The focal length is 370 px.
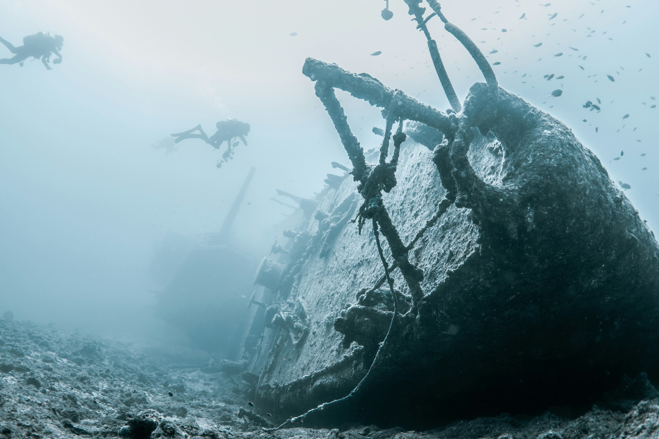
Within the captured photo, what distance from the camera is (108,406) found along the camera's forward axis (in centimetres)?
611

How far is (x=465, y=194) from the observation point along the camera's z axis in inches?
114

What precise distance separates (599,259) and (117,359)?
1353 centimetres

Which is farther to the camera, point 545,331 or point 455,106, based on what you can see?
point 455,106

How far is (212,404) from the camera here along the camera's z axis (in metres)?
8.26

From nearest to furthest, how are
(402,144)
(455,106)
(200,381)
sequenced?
(455,106) → (402,144) → (200,381)

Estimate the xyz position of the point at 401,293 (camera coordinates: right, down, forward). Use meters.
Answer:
(0.74, 0.75, 3.93)

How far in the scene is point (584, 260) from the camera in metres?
3.02

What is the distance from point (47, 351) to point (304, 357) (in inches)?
314

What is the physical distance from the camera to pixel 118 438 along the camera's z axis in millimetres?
2853

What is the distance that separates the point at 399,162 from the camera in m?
7.11

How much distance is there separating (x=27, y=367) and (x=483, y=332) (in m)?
8.37

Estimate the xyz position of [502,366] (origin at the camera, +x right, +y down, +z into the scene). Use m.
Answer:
(1.59, 1.34, 3.58)

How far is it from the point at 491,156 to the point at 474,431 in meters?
2.66

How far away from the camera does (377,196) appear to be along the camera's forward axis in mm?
3532

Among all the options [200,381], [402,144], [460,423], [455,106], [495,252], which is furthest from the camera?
[200,381]

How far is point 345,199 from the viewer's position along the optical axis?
1070 cm

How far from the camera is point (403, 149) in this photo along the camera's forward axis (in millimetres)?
7642

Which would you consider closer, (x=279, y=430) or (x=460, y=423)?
(x=460, y=423)

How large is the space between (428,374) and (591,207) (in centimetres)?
212

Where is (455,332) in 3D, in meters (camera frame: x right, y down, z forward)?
(1.12, 0.99, 3.41)

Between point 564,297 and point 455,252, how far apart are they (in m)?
0.94

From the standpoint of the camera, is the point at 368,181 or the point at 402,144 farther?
the point at 402,144
